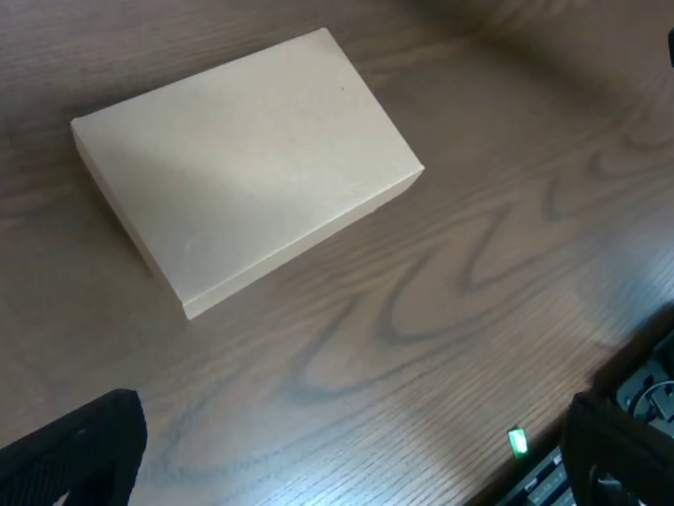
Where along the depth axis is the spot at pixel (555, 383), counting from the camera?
Maybe 17.2 inches.
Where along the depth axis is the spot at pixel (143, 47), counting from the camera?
Maybe 16.4 inches.
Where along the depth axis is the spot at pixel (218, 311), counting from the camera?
Maybe 14.7 inches.
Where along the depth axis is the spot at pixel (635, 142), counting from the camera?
Maybe 21.9 inches.
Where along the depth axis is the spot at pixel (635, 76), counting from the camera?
Maybe 23.2 inches.
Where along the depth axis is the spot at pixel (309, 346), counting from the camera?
Maybe 15.2 inches.
